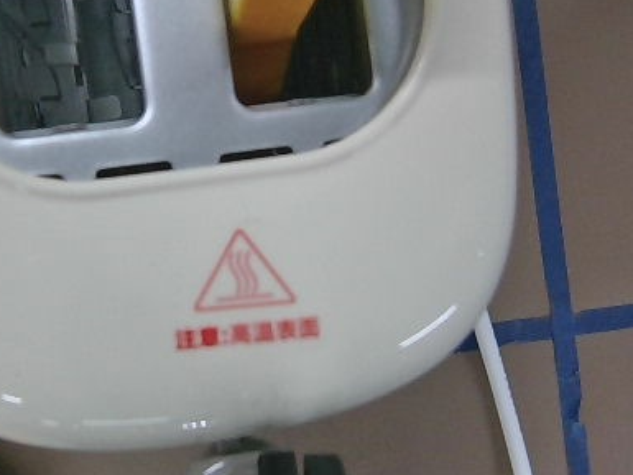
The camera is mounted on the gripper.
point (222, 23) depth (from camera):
5.3 in
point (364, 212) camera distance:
5.4 in
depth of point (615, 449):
12.9 in
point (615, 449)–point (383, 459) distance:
3.9 in
